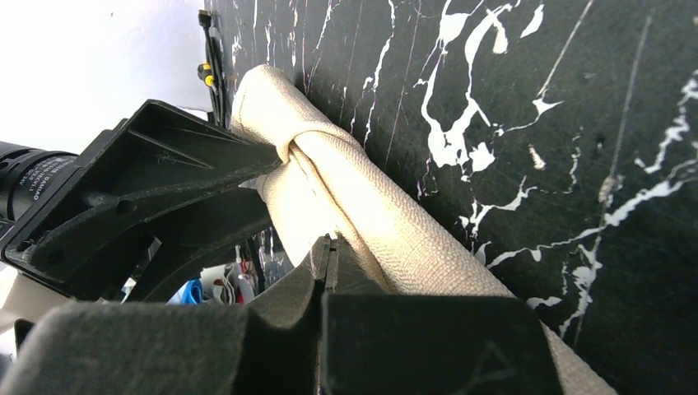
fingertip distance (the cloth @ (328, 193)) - 0.8 in
